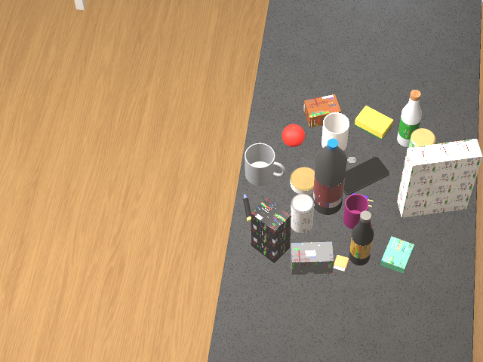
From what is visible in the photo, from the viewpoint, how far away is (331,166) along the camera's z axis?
2.921m

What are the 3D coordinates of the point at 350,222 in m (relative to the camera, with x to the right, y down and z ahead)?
(0.319, 0.122, 3.071)

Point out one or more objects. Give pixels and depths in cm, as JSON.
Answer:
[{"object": "mug", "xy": [261, 164], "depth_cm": 322.3}, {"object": "can", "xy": [302, 213], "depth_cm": 299.2}]

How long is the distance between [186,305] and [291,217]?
97.8cm

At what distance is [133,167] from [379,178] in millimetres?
1352

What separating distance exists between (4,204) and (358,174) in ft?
5.285

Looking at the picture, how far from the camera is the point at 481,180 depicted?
3.864 m

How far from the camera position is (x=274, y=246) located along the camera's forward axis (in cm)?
295.5

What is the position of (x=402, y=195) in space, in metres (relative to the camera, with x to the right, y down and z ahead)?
(0.469, 0.043, 3.059)

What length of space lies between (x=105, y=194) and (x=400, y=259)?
1537 millimetres

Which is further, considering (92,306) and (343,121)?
(92,306)

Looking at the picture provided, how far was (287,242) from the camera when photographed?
3025 millimetres

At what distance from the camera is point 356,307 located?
2.959 meters

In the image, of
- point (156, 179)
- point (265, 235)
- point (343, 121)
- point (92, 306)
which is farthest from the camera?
point (156, 179)

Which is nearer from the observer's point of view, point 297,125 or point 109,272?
point 297,125

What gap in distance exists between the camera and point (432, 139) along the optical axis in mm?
3133

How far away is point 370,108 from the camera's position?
329.3 centimetres

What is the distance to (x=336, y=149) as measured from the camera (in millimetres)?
2895
